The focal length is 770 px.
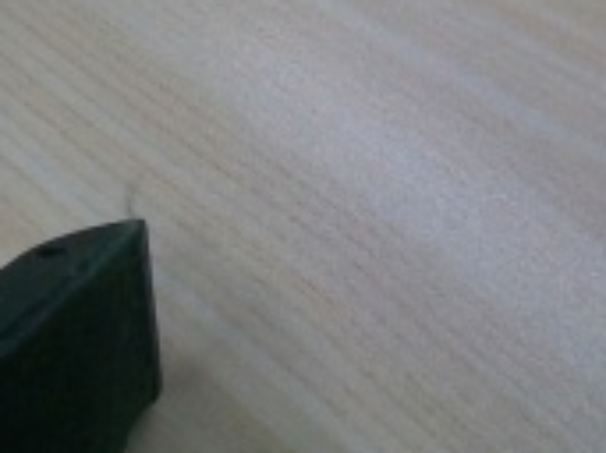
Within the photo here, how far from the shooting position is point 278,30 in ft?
0.410

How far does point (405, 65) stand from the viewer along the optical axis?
118 mm

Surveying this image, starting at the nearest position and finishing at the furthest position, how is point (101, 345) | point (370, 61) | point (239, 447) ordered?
point (101, 345)
point (239, 447)
point (370, 61)

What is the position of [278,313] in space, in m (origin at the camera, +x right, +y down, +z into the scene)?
(-0.003, 0.011, 0.105)

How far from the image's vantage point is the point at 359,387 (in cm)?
9.9

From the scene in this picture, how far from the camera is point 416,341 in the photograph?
0.327 feet

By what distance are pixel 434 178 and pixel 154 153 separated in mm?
41

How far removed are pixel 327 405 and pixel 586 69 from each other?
0.063 metres

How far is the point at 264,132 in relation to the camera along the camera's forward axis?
11.7 cm

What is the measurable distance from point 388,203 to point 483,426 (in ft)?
0.109

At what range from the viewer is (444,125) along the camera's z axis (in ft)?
0.369

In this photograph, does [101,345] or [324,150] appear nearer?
[101,345]

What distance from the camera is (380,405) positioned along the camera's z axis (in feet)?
0.320

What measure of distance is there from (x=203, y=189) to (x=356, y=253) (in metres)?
0.024

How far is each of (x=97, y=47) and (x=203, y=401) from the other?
61 mm

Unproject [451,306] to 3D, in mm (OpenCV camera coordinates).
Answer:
(20, 11, 101)

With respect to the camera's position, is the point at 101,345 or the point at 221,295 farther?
the point at 221,295

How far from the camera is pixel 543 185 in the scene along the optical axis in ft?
0.346

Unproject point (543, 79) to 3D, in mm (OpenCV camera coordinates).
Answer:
(37, -23, 113)

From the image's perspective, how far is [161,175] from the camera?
11.7 cm

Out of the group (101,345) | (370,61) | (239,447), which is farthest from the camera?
(370,61)
